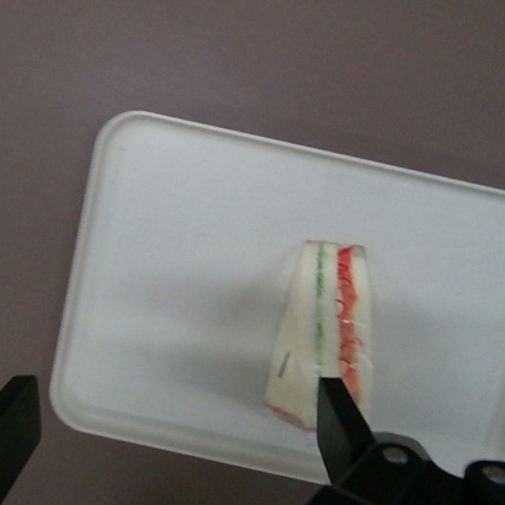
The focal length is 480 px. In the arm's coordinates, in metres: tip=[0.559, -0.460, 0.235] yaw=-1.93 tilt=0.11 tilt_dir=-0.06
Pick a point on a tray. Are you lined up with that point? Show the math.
Tray: at (202, 212)
Spot straight below the gripper: (210, 278)
Offset right in the picture ≈ -0.005 m
Offset up in the picture ≈ 0.054 m
Picture right, in the arm's axes = (cos(yaw), sin(yaw)) = (cos(-1.93), sin(-1.93)) = (-0.352, -0.936)
Picture up, in the arm's axes = (-sin(yaw), cos(yaw)) = (0.936, -0.352)
Move = offset right × picture right + offset up × picture up = -0.005 × (-0.352, -0.936) + 0.054 × (0.936, -0.352) = (0.052, -0.014) m
New position = tip + move = (0.559, -0.460) + (0.052, -0.014) = (0.611, -0.474) m
Distance to move = √(0.052² + (-0.014)²) = 0.054 m
Lined up (within 0.02 m)? 0.054 ≥ 0.02, so no
